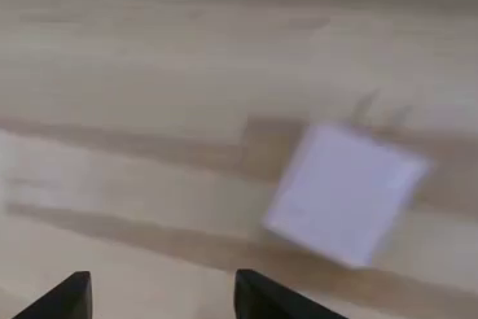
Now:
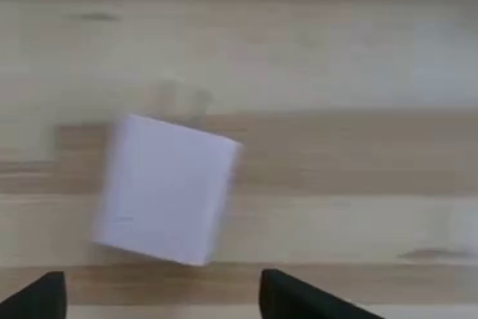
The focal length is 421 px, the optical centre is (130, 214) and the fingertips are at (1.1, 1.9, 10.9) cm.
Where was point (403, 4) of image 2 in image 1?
out of view
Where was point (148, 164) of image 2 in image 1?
[332, 168]
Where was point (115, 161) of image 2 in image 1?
[303, 161]
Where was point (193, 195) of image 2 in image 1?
[368, 203]
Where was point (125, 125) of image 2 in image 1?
[315, 131]
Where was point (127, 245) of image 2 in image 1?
[292, 234]
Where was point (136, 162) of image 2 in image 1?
[322, 165]
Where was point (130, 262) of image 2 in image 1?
[285, 248]
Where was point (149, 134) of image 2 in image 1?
[335, 145]
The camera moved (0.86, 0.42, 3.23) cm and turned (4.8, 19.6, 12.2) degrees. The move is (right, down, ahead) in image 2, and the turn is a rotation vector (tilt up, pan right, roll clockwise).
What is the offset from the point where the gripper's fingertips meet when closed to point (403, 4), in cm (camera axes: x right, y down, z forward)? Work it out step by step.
Same point in image 1: out of view, so can't triangulate
Estimated depth ~ 16.6 cm
Right of the camera ~ 10.9 cm
Down from the camera ~ -8.4 cm
Offset = (right, down, depth) - fingertips = (10.9, -8.4, 16.6) - (1.1, 1.9, 10.9) = (9.8, -10.3, 5.7) cm
Would the fingertips close on that exact spot? no
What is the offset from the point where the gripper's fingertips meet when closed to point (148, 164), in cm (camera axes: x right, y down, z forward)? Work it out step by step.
Same point in image 1: (332, 168)
Lens distortion: small
Corrected for the turn = (332, 168) rotated by (-4.8, -19.6, -12.2) degrees = (166, 183)
Shift in y = 183 - 164 = 19 px
Pixels from centre = 183 - 214 = -31 px
Depth = (focal length * move down - pixels from centre * move ahead) / shift = (421 * 0.42 - (-31) * 3.23) / 19 = (176.82 - (-100.13)) / 19 = 276.95 / 19 = 14.6 cm
Right of the camera = (x - centre x) * depth / focal length = (148 - 130) * 14.6 / 421 = 0.6 cm
Down from the camera = (y - centre y) * depth / focal length = (164 - 214) * 14.6 / 421 = -1.7 cm
Offset = (right, down, depth) - fingertips = (0.6, -1.7, 14.6) - (1.1, 1.9, 10.9) = (-0.5, -3.6, 3.7) cm
Would the fingertips close on that exact spot? no
